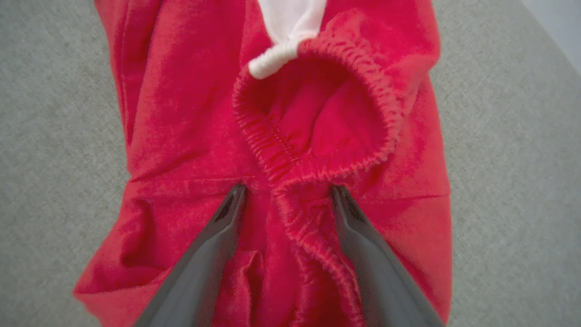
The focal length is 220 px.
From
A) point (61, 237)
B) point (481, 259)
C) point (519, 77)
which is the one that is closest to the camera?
point (61, 237)

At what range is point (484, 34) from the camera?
5.67 inches

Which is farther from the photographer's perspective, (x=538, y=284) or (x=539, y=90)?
(x=539, y=90)

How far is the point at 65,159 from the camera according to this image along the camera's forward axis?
10.5cm

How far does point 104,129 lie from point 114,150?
0.01 m

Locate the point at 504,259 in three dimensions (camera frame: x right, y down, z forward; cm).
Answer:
(11.9, 4.4, 12.0)

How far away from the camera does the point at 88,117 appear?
107 mm

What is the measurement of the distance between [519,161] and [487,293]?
0.08 meters

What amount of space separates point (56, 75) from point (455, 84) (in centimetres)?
22.3

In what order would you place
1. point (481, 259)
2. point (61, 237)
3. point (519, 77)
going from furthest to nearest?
point (519, 77) → point (481, 259) → point (61, 237)

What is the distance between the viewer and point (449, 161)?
0.417 feet

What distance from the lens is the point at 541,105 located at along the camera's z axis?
5.46 inches

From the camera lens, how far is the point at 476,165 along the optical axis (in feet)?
0.42

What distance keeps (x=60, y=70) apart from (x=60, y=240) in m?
0.09

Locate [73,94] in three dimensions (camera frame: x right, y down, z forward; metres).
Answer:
(-0.110, -0.043, 0.108)

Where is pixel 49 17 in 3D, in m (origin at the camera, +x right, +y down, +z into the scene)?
(-0.134, -0.090, 0.113)

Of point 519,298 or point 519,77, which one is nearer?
point 519,298

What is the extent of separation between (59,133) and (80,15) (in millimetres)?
66

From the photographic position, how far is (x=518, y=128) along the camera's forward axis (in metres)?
0.13

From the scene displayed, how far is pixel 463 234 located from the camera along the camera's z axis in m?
0.12

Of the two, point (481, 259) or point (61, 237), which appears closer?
point (61, 237)

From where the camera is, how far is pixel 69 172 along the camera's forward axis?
10.4 cm

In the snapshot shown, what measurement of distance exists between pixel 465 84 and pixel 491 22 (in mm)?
64
